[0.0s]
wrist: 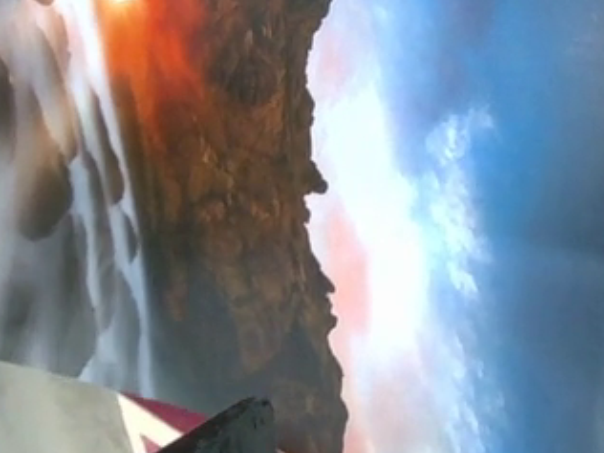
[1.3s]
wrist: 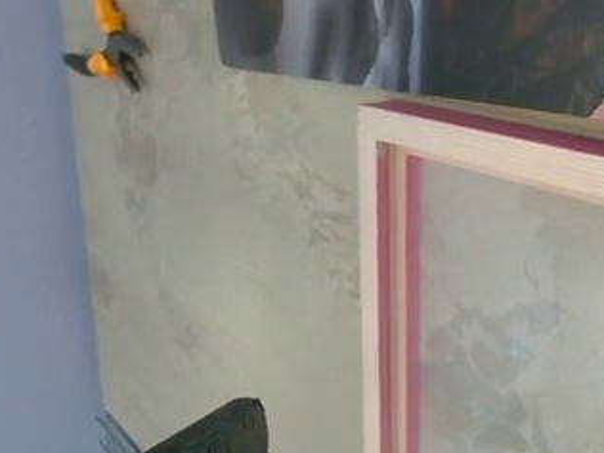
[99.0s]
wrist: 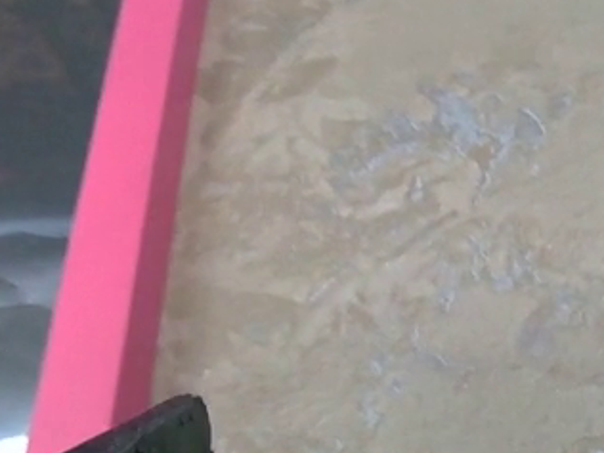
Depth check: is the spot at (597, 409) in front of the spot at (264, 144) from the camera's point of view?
Yes
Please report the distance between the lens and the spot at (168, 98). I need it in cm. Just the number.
26.9
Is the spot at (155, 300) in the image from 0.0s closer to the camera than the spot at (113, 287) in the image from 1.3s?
Yes
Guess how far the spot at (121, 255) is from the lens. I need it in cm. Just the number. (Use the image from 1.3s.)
75.2
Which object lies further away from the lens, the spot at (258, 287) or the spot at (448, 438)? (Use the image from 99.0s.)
spot at (258, 287)
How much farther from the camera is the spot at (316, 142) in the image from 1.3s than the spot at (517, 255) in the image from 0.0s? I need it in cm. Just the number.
28.7
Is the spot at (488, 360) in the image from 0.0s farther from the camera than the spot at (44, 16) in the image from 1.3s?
No
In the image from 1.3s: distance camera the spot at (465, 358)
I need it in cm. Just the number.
37.0
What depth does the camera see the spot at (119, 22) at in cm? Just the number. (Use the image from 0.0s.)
27.4
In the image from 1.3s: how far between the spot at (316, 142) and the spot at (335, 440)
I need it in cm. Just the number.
17.6
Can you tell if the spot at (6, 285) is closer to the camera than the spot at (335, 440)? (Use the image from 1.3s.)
No
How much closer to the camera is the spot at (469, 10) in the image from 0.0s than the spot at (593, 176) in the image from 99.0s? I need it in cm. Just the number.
8.8
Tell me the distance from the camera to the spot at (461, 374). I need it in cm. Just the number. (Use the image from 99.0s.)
21.6
